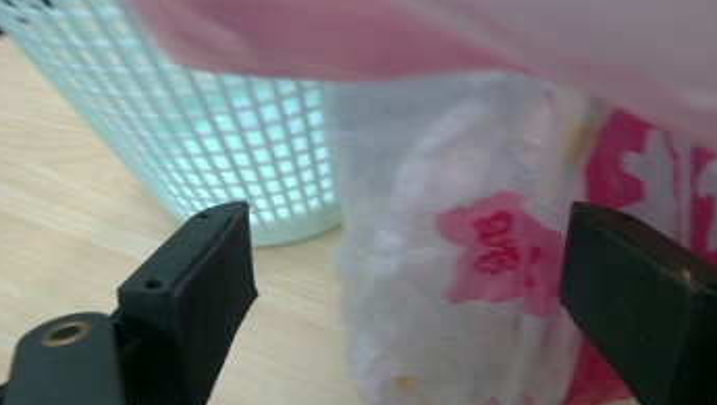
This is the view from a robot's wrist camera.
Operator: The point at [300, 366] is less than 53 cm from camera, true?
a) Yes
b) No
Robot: a
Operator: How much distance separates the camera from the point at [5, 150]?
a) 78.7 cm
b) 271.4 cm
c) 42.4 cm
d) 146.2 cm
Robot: c
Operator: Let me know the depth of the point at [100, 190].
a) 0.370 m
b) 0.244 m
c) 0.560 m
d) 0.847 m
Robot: a
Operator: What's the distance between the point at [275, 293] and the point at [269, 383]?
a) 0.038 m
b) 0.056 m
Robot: b
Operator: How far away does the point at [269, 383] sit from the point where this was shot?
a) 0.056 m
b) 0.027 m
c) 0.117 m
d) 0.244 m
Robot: d
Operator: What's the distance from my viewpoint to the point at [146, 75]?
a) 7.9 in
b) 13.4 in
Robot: a
